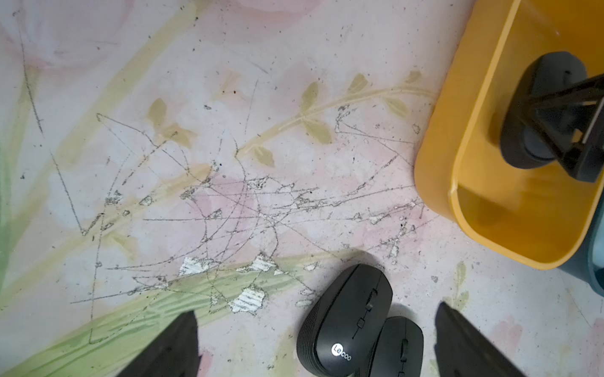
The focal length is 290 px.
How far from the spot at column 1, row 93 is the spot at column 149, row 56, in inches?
3
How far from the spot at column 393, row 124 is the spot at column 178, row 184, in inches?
7
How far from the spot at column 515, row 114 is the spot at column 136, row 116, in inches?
12
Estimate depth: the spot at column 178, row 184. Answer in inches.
9
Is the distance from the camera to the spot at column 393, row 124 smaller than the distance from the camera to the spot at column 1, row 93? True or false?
false
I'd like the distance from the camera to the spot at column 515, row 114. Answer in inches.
9
